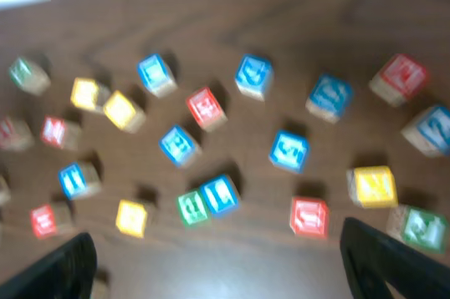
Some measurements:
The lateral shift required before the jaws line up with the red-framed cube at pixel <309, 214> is 4 inches to the right.
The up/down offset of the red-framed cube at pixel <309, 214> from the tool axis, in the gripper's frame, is 4 inches down.
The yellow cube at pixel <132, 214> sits 9 inches from the gripper's fingertips.
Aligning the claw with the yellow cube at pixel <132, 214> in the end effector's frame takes 3 inches to the left and 5 inches down.
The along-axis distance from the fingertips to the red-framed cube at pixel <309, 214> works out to 5 inches.
